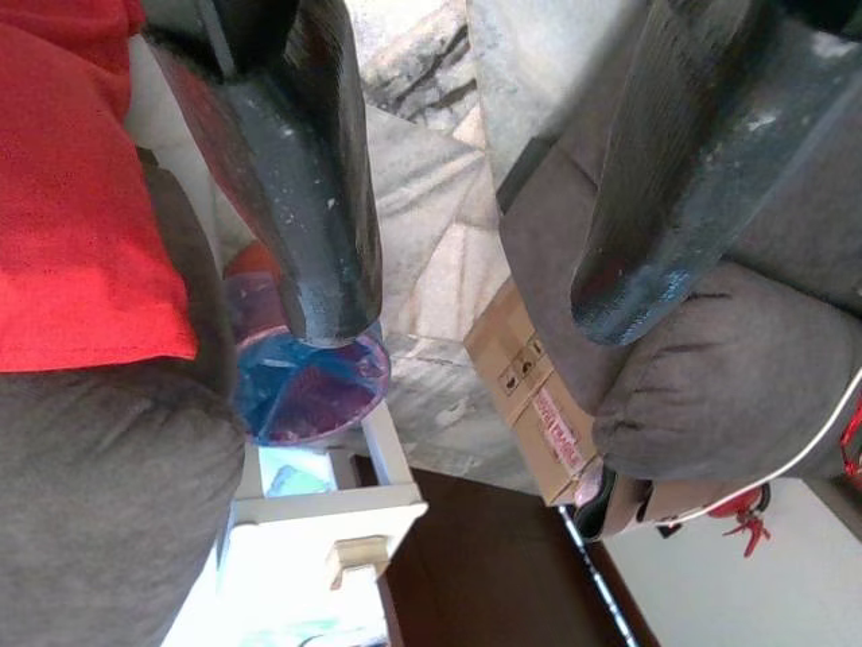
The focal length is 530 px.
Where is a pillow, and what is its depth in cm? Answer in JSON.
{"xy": [722, 394], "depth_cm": 57.9}
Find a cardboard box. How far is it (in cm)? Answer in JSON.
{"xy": [552, 427], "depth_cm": 99.8}
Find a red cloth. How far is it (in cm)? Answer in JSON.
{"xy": [90, 286], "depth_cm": 32.7}
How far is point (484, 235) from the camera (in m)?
1.051
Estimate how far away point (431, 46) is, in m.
0.775
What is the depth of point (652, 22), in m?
0.074
